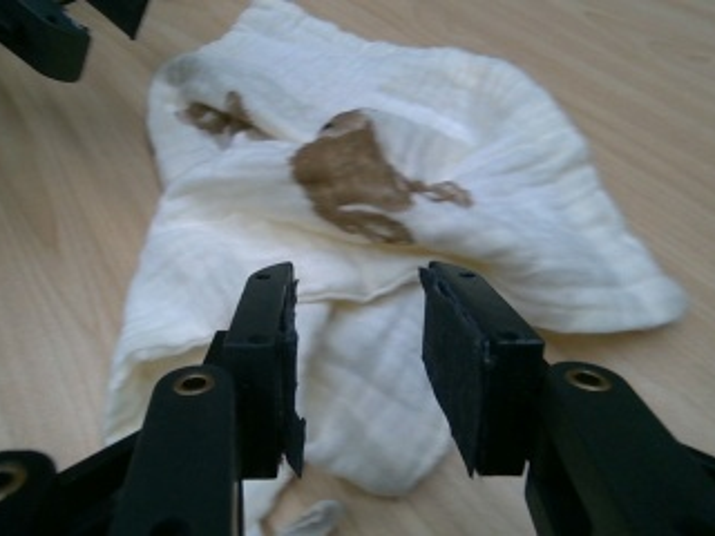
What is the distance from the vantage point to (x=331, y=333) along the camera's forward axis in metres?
0.159

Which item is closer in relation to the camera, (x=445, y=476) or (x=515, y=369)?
(x=515, y=369)

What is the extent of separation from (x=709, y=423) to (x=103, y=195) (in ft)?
0.781

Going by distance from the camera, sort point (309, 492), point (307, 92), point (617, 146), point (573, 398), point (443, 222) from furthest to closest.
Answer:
point (307, 92), point (617, 146), point (443, 222), point (309, 492), point (573, 398)

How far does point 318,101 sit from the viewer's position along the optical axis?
0.780 ft

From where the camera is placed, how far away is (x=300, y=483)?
5.62 inches

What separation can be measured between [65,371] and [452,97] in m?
0.199

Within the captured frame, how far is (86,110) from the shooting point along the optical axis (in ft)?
0.794

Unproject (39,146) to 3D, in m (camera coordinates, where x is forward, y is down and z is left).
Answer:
(0.228, -0.061, 0.158)

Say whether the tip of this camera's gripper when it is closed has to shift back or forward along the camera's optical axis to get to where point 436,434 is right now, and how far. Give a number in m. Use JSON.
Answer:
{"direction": "forward", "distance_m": 0.037}

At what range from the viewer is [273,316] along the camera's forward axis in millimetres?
77

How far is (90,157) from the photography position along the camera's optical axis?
22.3 cm

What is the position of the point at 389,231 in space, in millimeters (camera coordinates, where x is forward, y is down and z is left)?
(165, -12, -11)

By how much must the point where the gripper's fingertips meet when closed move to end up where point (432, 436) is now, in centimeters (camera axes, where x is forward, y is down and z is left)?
(3.7, 4.5, -2.3)

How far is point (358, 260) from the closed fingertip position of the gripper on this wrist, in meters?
0.056

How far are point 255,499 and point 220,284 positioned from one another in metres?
0.067

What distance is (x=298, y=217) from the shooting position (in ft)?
0.561

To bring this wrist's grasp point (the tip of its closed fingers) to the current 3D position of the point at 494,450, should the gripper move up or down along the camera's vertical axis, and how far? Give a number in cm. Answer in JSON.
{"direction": "down", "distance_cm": 2.1}

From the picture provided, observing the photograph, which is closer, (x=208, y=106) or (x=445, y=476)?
(x=445, y=476)

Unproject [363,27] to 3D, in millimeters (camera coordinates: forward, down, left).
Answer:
(276, -137, -3)

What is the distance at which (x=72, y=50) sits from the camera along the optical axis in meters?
0.160

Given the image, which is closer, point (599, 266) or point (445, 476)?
point (445, 476)

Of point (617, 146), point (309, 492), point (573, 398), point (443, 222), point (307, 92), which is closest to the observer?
point (573, 398)

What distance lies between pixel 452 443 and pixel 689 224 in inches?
5.00

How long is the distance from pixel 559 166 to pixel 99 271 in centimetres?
18.9

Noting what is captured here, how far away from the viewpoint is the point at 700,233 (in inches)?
7.52

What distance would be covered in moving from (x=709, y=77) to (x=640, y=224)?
0.105 meters
